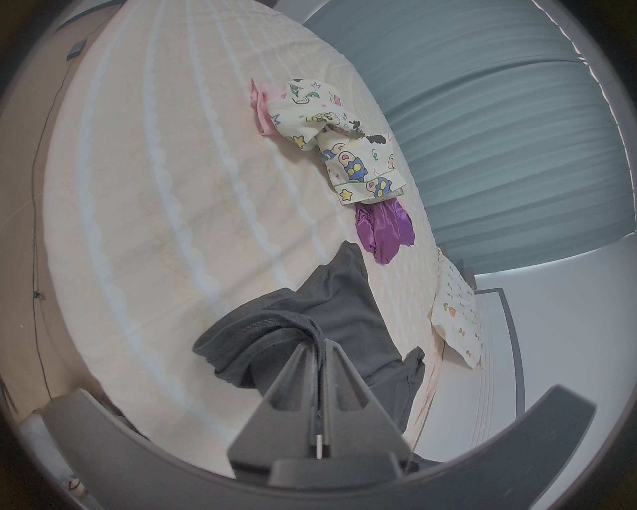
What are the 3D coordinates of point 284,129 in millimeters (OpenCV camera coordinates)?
(-45, -170, 200)

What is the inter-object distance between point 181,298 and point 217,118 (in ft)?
0.72

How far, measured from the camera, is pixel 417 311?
20.49 inches

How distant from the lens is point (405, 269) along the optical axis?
0.50m

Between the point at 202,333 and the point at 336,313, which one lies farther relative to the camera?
the point at 336,313

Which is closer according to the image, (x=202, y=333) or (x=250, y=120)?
(x=202, y=333)

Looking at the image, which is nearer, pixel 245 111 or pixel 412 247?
pixel 245 111

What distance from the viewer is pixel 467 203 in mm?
1081

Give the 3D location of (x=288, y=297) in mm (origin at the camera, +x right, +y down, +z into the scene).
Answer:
(-32, 47, 184)

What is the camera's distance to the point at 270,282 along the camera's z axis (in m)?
0.19

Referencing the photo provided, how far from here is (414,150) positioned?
3.804 ft

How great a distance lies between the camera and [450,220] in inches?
48.53

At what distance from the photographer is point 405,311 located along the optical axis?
447mm

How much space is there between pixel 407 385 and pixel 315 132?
25.18 inches

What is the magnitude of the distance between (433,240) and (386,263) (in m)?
0.89

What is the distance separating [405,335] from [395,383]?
135mm

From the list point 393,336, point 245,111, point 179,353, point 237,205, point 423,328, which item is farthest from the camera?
point 423,328

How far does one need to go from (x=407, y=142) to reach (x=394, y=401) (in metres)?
1.63

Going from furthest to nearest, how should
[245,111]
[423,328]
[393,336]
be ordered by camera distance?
[423,328]
[393,336]
[245,111]

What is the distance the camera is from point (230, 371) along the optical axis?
116 mm

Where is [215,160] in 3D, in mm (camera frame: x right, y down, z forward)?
(-116, -107, 162)

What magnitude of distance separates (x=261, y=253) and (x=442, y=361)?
3.422 ft

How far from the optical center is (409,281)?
1.673ft
